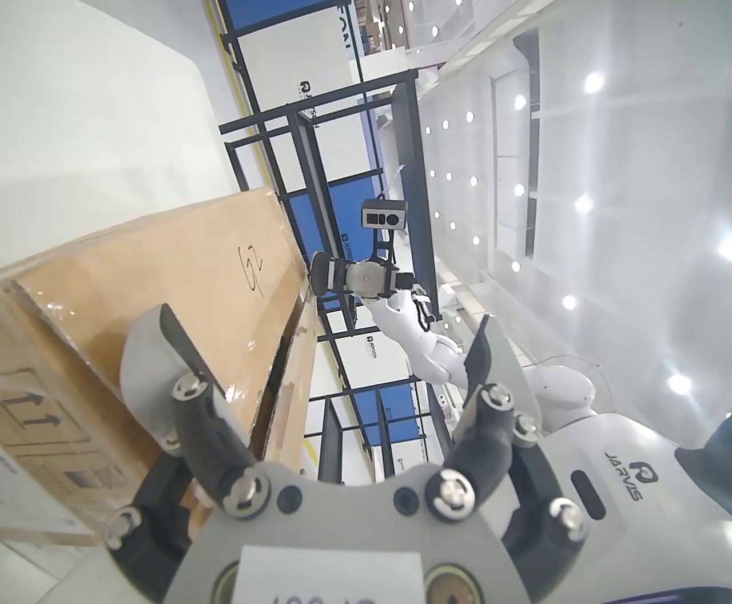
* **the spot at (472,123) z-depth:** 4.66 metres
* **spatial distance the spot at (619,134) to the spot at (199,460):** 4.65 metres
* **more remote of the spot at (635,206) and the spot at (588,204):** the spot at (588,204)
